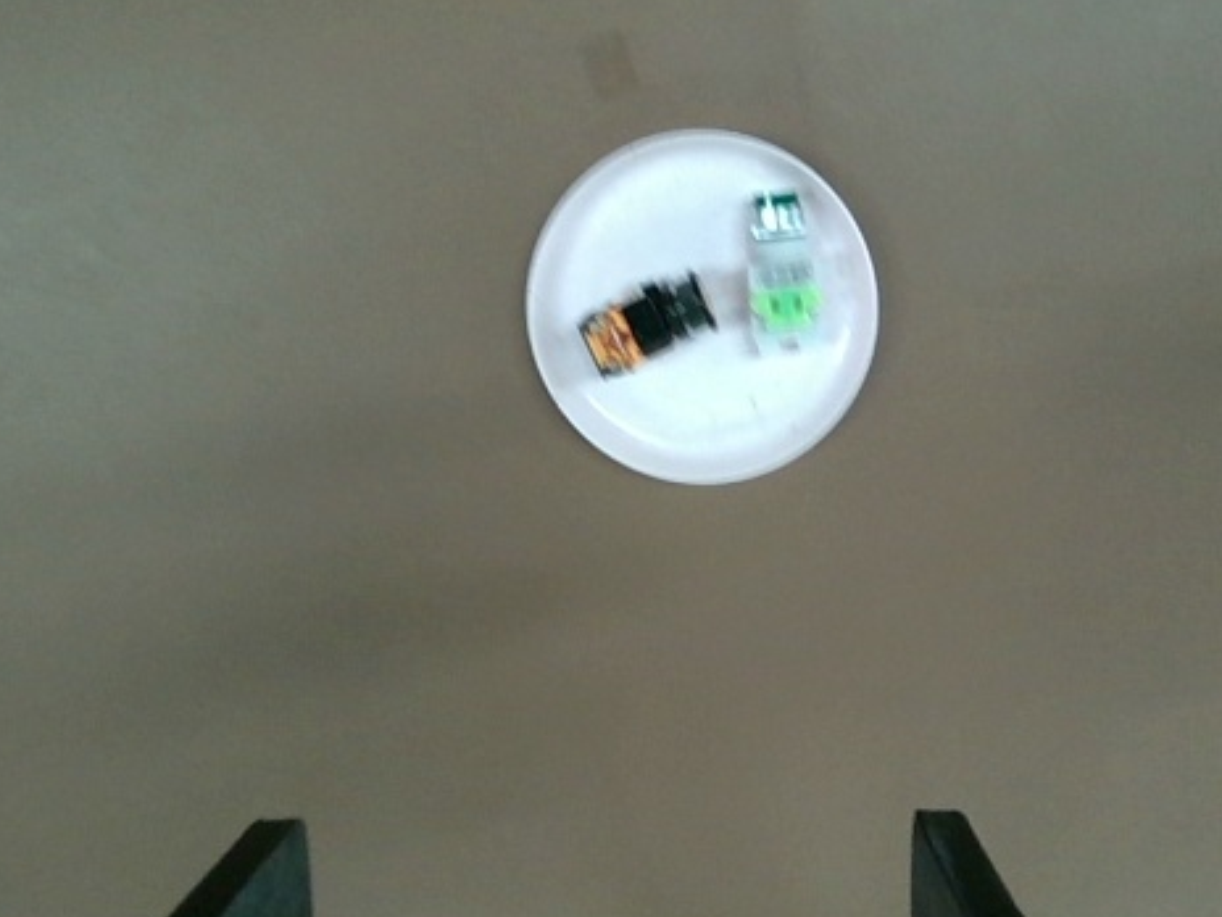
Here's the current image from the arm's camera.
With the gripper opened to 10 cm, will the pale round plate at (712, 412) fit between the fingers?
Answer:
No
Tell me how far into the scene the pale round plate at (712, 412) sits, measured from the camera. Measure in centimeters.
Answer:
Somewhere near 57.0 cm.
